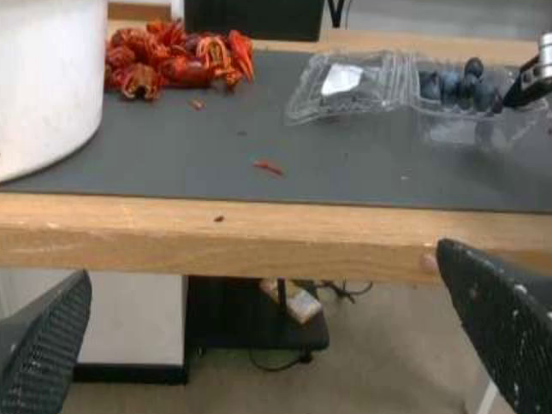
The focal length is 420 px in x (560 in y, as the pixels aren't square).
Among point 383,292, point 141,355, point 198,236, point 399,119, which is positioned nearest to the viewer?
point 198,236

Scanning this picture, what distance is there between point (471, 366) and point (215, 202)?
1.35m

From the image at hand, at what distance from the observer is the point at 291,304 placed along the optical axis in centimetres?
130.8

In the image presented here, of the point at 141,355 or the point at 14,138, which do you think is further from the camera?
the point at 141,355

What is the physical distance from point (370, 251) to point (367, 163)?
0.09 m

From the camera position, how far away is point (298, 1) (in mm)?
696

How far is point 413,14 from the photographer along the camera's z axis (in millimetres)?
3059

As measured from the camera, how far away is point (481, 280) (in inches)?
4.09

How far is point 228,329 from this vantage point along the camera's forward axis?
123.5cm

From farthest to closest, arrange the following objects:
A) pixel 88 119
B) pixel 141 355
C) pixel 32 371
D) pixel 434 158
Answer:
pixel 141 355 → pixel 434 158 → pixel 88 119 → pixel 32 371

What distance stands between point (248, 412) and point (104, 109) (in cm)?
89.8

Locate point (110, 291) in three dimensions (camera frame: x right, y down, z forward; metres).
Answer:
(-0.426, 0.163, 1.033)

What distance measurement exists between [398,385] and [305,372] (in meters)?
0.28

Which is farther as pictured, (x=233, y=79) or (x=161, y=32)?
(x=161, y=32)

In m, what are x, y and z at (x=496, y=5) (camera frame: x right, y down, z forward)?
(1.513, -1.042, 3.126)

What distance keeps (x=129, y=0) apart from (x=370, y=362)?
1.03 meters

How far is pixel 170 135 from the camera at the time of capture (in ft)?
1.10

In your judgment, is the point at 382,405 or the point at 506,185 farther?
the point at 382,405

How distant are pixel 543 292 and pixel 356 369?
1.26m

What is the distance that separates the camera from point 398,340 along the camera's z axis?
141.6 cm

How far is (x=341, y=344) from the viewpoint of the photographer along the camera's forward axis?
136.2 centimetres

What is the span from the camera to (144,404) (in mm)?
1087

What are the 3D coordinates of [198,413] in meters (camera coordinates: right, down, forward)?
(-0.206, 0.417, 1.089)
